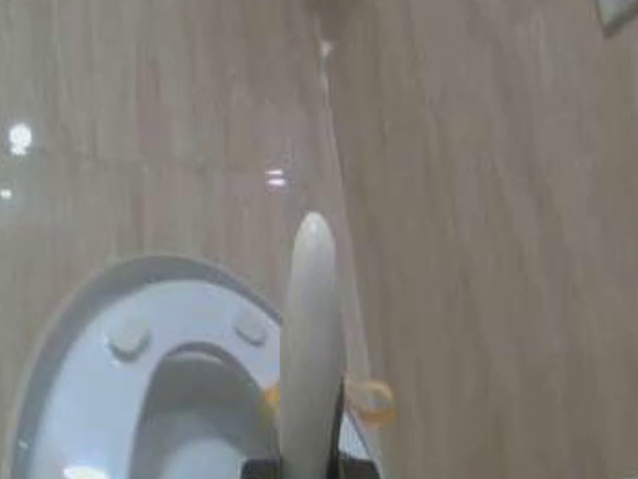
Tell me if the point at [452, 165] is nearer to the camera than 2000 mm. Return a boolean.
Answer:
True
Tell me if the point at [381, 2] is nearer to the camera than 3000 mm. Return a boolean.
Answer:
True
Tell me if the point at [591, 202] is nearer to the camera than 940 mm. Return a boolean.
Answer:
True
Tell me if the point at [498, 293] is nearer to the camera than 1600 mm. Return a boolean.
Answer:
True
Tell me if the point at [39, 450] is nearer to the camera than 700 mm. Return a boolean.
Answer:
True
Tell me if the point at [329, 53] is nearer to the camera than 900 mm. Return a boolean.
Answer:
False
